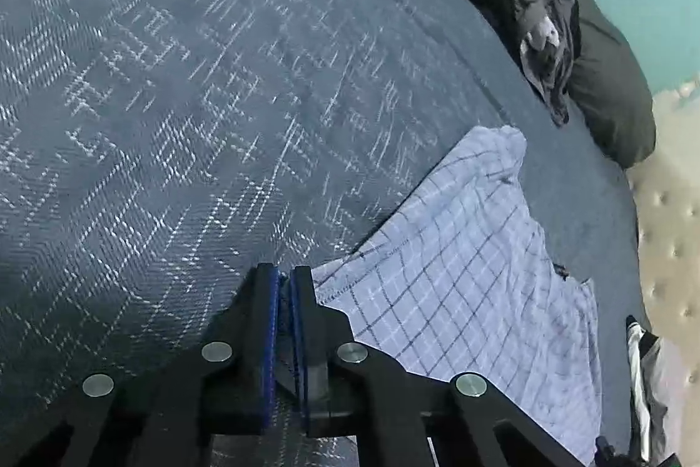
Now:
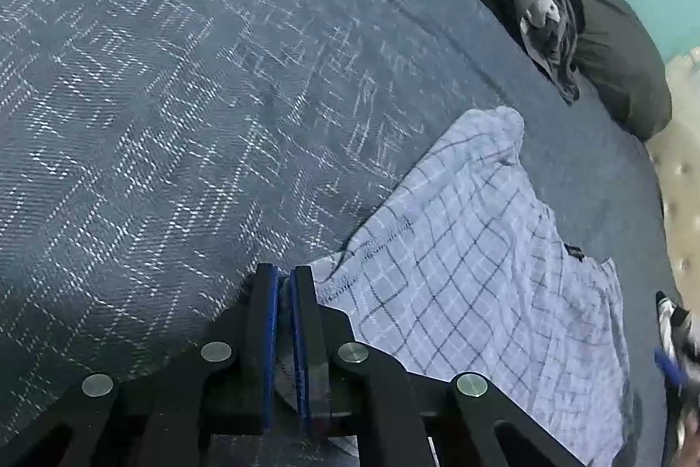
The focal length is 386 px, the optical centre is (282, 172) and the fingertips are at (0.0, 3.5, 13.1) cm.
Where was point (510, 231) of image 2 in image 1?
[508, 246]
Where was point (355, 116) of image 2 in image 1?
[378, 123]
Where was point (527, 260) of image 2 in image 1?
[520, 274]
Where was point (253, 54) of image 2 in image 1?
[292, 51]
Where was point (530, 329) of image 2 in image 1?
[520, 340]
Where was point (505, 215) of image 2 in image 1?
[504, 229]
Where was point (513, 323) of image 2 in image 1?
[505, 333]
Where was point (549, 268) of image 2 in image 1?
[538, 283]
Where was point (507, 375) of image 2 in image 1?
[499, 381]
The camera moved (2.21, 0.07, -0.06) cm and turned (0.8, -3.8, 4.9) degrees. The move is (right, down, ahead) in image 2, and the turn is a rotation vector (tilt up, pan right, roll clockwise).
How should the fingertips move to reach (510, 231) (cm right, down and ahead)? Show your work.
Match in image 1: (508, 246)
Lens distortion: too large to triangulate
Depth ~ 20.6 cm
Right of the camera ~ 14.0 cm
Down from the camera ~ 3.7 cm
Offset = (right, down, depth) - fingertips = (14.0, 3.7, 20.6) - (0.0, 3.5, 13.1) = (14.0, 0.2, 7.5) cm
Between the fingers? no
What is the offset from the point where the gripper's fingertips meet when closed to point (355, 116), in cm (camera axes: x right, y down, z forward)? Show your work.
Match in image 1: (378, 123)
Lens distortion: small
Corrected for the turn = (378, 123) rotated by (-0.8, 3.8, -4.9) degrees = (401, 118)
Shift in x = 401 - 355 = 46 px
Pixels from centre = 401 - 282 = 119 px
Depth = (focal length * move right - pixels from centre * move ahead) / shift = (386 * 2.21 - 119 * (-0.06)) / 46 = (853.06 - (-7.14)) / 46 = 860.2 / 46 = 18.7 cm
Right of the camera = (x - centre x) * depth / focal length = (355 - 282) * 18.7 / 386 = 3.5 cm
Down from the camera = (y - centre y) * depth / focal length = (116 - 172) * 18.7 / 386 = -2.7 cm
Offset = (right, down, depth) - fingertips = (3.5, -2.7, 18.7) - (0.0, 3.5, 13.1) = (3.5, -6.2, 5.6) cm
Between the fingers? no
